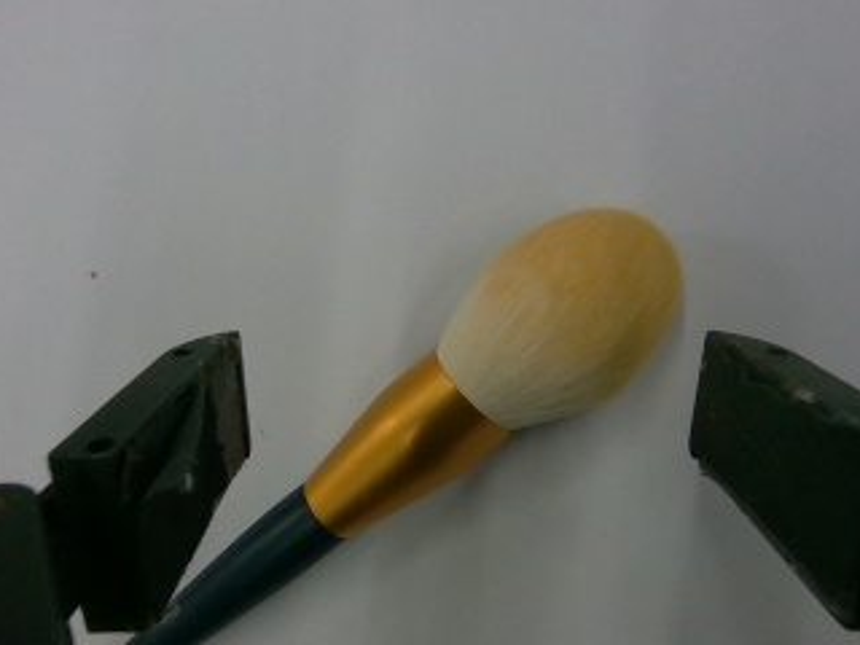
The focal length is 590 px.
teleop here, will the gold ferrule fit between the pads at 1cm open? Reply YES or NO.
NO
What is the direct line distance between the makeup brush near (x=557, y=329) and the gold ferrule near (x=417, y=436)? In centimeters, please. Roughly is fine.
4cm
distance camera the makeup brush
In centimeters, please. Roughly is fine.
It's about 12cm away.
